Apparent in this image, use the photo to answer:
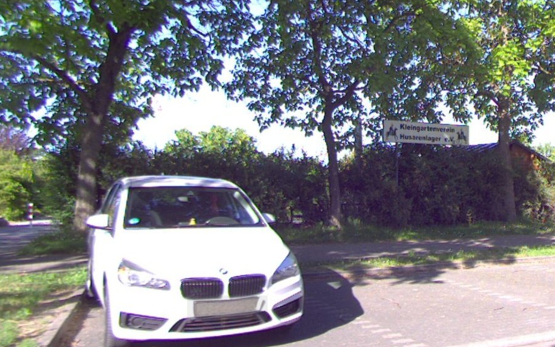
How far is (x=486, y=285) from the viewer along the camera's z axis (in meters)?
8.73

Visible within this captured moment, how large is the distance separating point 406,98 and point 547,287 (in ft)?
38.9

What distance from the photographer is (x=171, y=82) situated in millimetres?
17379

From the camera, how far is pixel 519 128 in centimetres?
2263

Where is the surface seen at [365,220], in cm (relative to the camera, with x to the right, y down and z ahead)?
(240, 122, 1653)

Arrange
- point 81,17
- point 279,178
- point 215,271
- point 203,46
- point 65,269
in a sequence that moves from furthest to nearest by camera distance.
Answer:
point 203,46
point 279,178
point 81,17
point 65,269
point 215,271

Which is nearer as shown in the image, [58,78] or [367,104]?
[58,78]

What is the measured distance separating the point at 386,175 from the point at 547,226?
16.2ft

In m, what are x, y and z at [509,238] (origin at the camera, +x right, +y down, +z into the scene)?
(5.52, 1.52, 13.91)

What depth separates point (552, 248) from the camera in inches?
467

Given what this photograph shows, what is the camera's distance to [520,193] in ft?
61.9

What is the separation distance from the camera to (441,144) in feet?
57.6

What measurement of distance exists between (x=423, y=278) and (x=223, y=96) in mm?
10185

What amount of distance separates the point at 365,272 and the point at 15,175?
26.3 meters

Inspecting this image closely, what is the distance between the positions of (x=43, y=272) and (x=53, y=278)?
217 mm

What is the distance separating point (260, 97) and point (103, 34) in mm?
4714

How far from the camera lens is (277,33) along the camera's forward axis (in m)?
18.1

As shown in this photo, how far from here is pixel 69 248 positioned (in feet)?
40.2

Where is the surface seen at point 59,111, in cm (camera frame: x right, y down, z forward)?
(-583, -164, 1840)

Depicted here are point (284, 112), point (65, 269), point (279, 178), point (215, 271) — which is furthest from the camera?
point (284, 112)

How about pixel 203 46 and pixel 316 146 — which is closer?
pixel 316 146

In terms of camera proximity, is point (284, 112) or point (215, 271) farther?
point (284, 112)

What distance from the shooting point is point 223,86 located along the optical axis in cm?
1813
